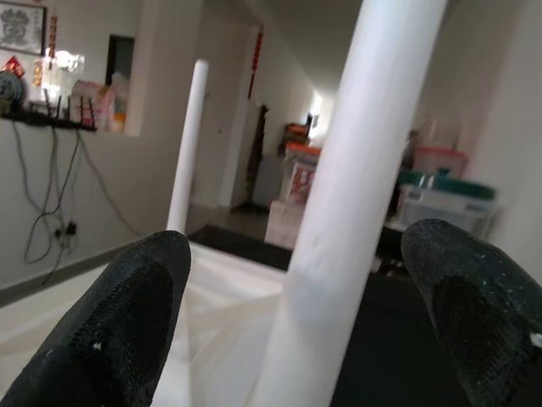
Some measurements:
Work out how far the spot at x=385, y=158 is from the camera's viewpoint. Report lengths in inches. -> Roughly 4.2 in.
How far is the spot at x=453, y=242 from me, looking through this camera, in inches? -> Maybe 3.2 in.
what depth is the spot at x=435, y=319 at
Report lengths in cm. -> Close to 8.2 cm.
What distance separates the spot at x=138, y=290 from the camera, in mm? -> Around 68 mm.
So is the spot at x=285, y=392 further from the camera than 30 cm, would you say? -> No
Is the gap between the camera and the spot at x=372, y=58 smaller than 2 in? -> No
